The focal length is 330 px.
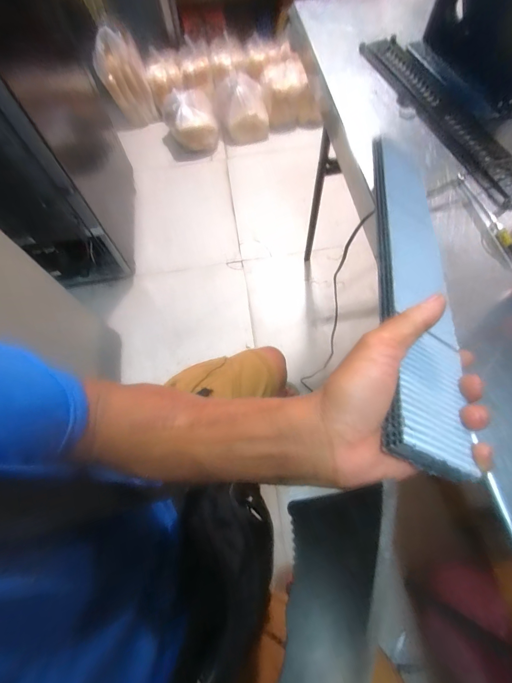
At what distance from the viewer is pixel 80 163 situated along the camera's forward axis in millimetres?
1478

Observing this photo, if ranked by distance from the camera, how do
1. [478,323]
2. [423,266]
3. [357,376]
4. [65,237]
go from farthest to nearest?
[65,237] > [478,323] > [423,266] > [357,376]

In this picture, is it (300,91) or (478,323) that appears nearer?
(478,323)

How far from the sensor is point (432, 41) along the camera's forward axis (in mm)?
517

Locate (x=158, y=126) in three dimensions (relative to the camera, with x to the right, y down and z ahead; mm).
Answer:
(-478, -1058, 1605)

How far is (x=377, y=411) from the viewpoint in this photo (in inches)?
7.55

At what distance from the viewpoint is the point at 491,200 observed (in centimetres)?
40.8

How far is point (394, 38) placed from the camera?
53.9 centimetres

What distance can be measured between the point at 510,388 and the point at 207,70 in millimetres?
1779

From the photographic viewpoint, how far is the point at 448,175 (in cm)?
41.7

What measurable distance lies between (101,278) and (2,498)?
1.238 meters

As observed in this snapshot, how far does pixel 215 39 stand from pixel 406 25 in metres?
1.258

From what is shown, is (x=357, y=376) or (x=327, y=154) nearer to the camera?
(x=357, y=376)

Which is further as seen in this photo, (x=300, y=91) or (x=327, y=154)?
(x=300, y=91)

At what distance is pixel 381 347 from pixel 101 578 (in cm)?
28.0

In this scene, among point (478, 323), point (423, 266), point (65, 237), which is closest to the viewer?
point (423, 266)

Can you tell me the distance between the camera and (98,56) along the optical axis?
1.422 metres

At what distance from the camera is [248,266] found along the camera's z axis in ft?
4.124

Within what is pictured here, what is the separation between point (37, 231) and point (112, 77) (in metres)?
0.957

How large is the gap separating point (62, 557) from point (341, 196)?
3.893 ft

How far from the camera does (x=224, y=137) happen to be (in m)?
1.467

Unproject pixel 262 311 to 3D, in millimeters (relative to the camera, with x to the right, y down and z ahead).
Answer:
(25, -116, 1246)

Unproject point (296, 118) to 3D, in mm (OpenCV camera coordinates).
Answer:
(184, -1018, 1487)
